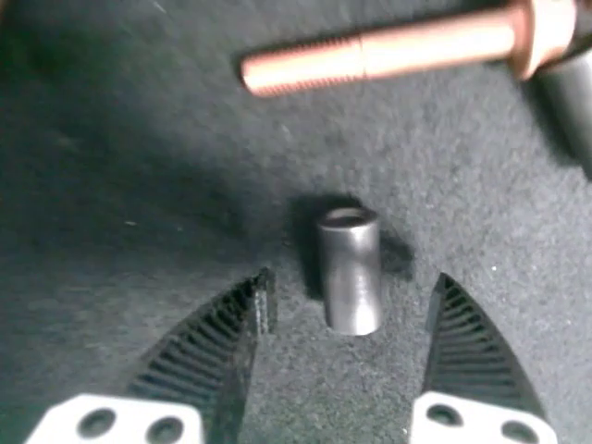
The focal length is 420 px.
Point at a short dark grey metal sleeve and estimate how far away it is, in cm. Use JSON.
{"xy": [350, 268], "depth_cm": 12.4}
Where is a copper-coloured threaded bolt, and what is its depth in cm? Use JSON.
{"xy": [388, 51], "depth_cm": 11.2}
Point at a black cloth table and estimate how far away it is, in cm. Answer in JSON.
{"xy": [111, 185], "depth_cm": 13.7}
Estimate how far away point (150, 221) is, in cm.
14.0
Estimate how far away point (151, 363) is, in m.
0.090
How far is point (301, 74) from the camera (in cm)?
11.5
